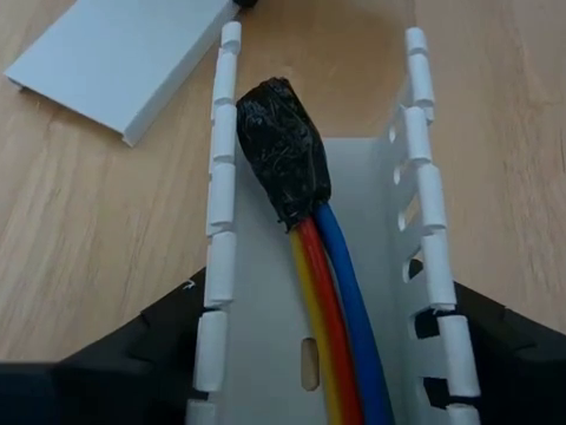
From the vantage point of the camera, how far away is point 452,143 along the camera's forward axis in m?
0.137

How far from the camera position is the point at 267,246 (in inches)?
4.56

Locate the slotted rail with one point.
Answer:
(217,237)

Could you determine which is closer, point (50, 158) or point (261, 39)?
point (50, 158)

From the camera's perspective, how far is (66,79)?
0.133 meters

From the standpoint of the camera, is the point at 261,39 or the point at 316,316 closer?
the point at 316,316

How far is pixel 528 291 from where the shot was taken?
4.61 inches

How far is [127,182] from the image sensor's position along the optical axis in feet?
0.406

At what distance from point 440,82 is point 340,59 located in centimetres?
3.9

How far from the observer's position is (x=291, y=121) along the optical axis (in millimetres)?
107

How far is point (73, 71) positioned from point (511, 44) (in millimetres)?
170

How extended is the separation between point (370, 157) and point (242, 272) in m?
0.058

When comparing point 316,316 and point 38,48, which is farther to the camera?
point 38,48

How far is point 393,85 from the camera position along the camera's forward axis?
14.5cm

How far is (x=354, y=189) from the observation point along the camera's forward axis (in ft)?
0.408

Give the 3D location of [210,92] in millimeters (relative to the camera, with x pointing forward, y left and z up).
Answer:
(140, 27, 44)

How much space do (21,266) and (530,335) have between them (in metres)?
0.129

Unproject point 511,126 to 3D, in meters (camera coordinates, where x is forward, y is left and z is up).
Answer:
(0.141, -0.083, 0.031)
